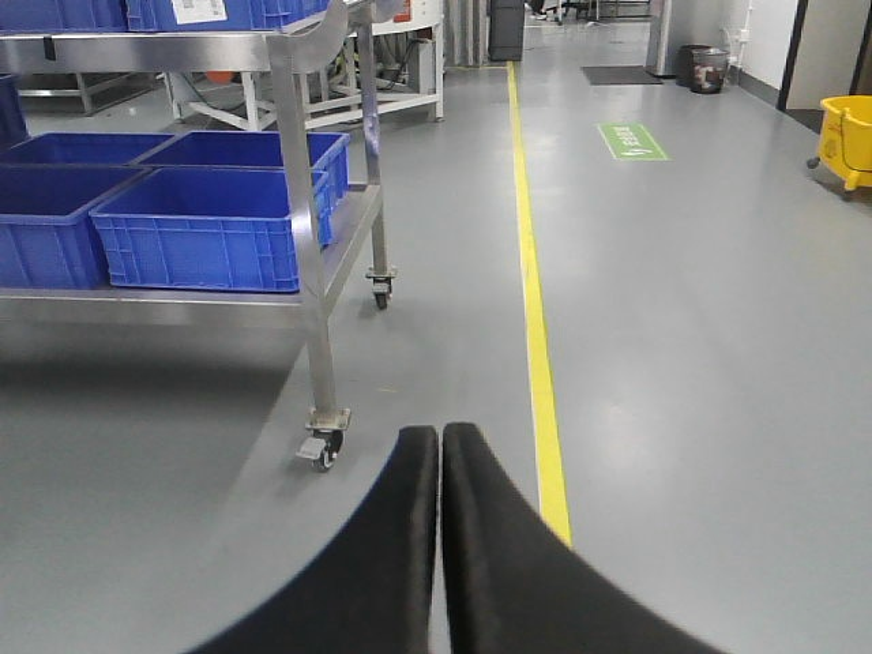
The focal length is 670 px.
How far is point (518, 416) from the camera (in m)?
1.614
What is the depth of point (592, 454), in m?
1.483
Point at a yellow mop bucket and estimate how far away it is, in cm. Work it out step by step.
Position in the image: (848, 136)
Endpoints: (839, 96), (839, 179)
Size in the image = 179 - 96 = 83 px
True size: about 37.7 cm
Depth = focal length * true size / size in the image = 670 * 37.7 / 83 = 304.3 cm
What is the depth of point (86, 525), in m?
1.340
